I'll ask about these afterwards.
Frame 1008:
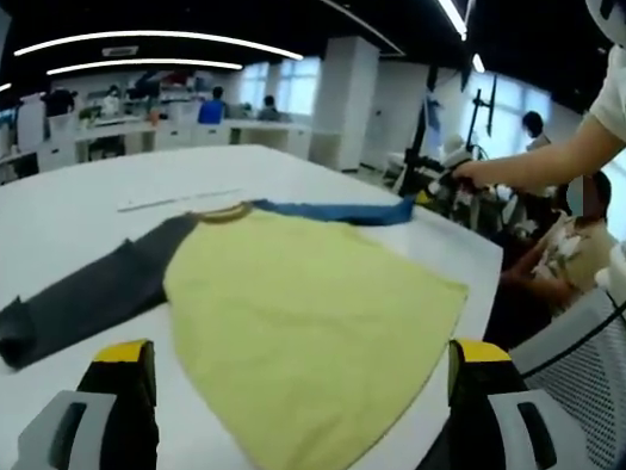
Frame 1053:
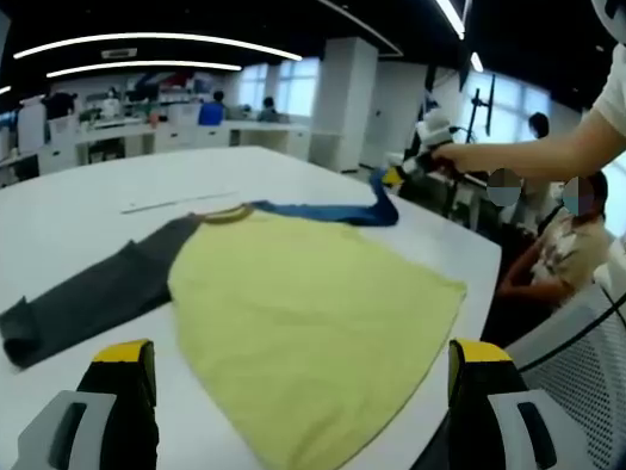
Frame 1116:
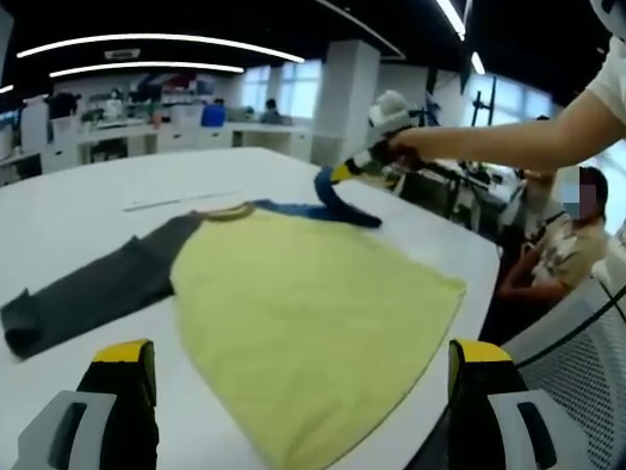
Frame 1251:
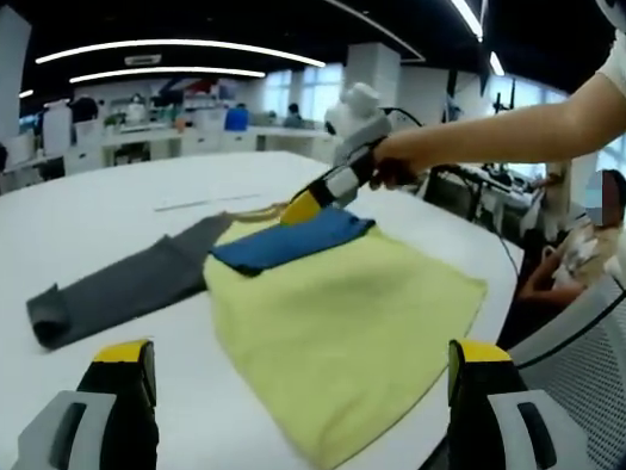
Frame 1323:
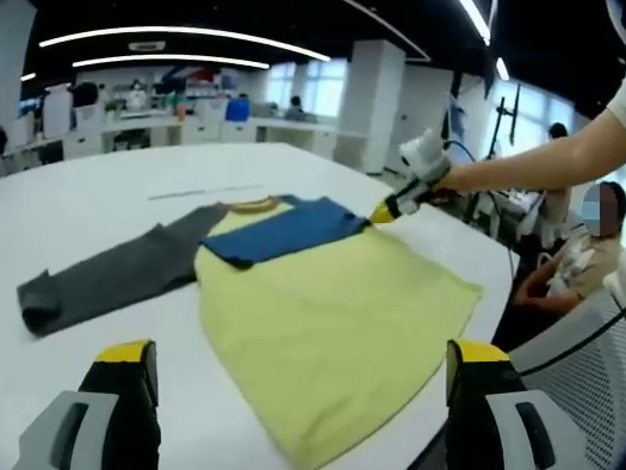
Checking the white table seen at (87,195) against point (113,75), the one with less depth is the white table seen at (87,195).
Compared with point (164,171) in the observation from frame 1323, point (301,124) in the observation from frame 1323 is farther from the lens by 2408 mm.
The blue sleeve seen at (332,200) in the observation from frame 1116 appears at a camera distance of 492 mm.
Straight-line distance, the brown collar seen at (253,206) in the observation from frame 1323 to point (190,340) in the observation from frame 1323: 309 mm.
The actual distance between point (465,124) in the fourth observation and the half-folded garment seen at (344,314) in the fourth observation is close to 274 mm.
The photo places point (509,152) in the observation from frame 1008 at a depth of 3084 mm.
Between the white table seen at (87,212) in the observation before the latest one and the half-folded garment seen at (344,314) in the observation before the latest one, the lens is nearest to the half-folded garment.
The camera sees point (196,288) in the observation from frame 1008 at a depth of 264 mm.
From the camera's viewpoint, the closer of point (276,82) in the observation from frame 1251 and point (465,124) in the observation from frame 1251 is point (465,124) in the observation from frame 1251.
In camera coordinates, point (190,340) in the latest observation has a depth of 195 mm.
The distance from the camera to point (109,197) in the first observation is 435 mm.
